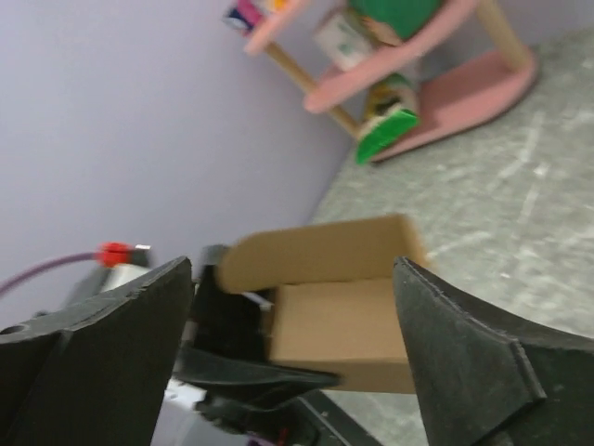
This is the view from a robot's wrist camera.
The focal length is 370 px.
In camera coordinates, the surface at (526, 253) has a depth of 449 mm.
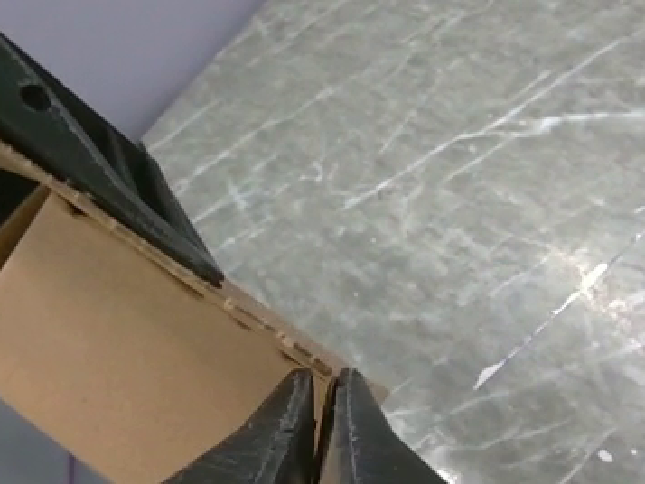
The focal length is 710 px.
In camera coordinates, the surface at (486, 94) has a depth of 542 mm.
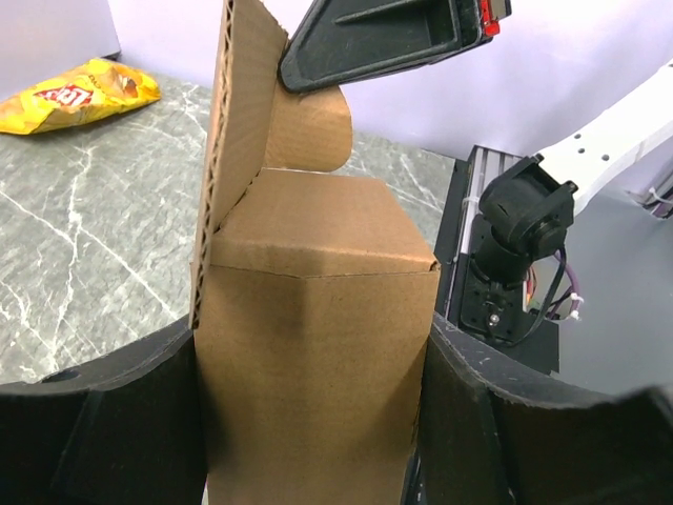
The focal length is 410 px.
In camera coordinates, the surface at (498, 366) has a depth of 84 mm.
